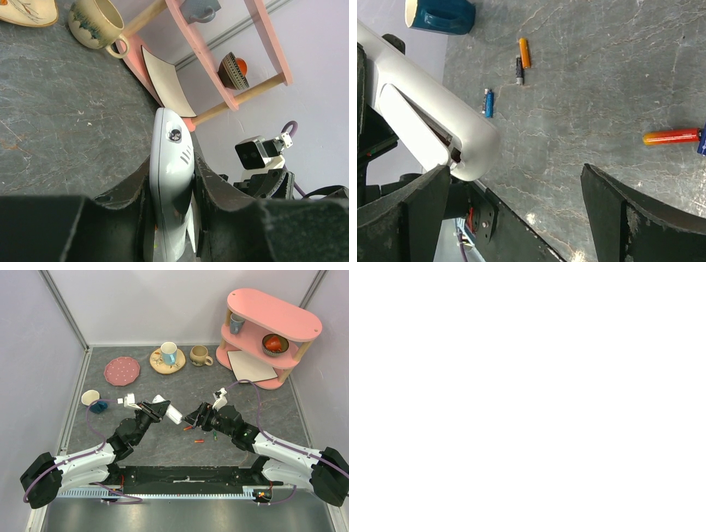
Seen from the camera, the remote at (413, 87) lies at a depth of fifteen centimetres.
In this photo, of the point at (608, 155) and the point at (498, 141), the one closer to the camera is the point at (498, 141).
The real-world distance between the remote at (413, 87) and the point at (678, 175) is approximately twenty-one centimetres.
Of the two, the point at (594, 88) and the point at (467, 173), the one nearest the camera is the point at (467, 173).
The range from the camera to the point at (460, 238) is fifty-four centimetres.
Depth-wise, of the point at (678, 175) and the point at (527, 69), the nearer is the point at (678, 175).
